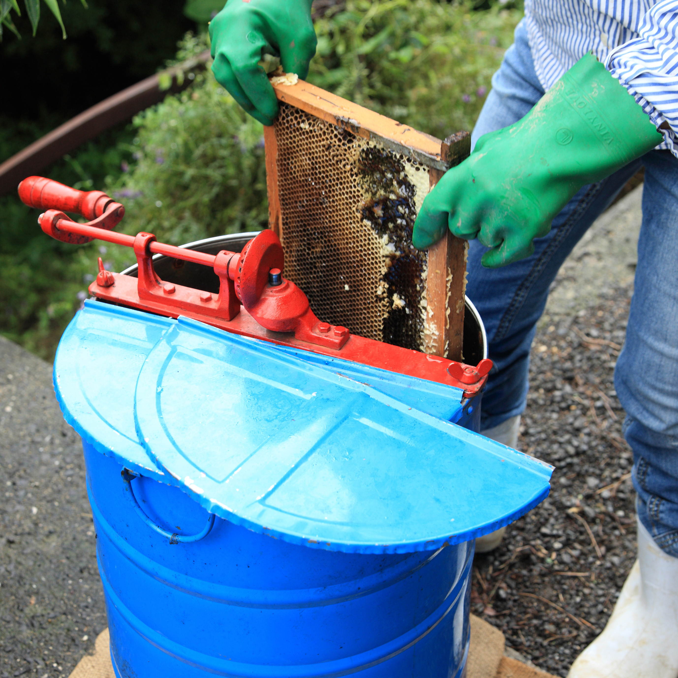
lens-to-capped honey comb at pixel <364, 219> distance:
1.164 m
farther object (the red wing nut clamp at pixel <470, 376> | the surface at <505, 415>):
The surface at <505, 415>
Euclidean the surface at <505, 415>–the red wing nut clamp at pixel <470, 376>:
0.484 m
